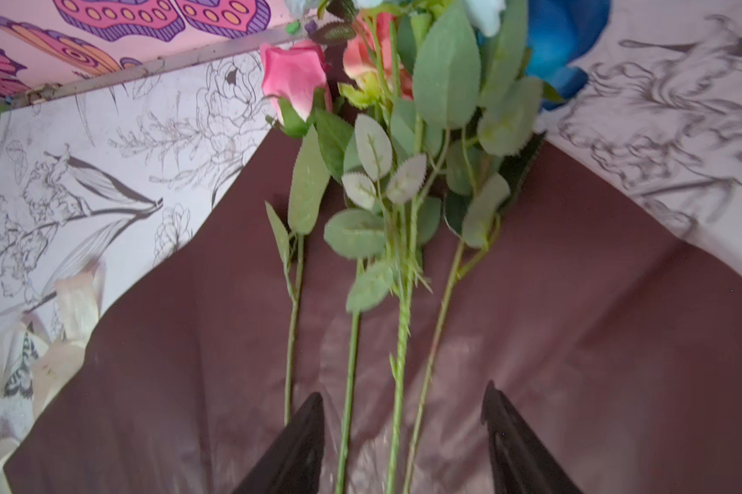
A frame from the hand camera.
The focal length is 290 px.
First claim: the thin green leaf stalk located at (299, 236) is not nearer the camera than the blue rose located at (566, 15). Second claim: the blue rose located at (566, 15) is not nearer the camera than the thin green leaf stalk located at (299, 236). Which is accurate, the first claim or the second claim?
the first claim

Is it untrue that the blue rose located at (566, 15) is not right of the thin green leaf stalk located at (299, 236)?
yes

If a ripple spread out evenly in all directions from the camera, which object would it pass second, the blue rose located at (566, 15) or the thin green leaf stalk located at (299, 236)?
the thin green leaf stalk

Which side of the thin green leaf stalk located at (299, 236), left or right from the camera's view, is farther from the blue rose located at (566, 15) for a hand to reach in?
left

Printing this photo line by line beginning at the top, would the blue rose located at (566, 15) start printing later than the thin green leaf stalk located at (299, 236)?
no

